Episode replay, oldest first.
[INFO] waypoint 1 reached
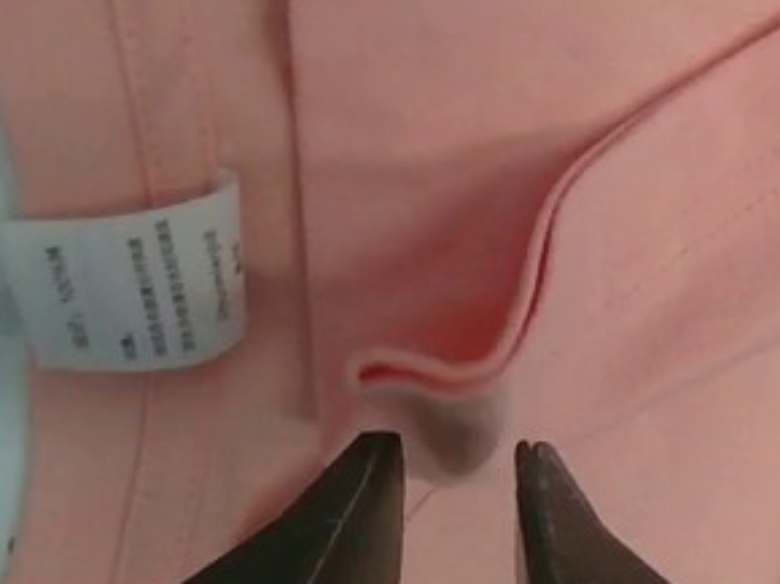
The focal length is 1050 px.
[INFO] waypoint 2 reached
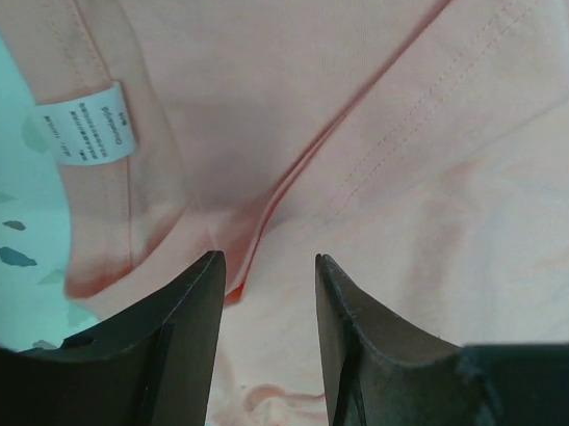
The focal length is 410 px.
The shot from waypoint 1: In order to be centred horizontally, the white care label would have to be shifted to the right.
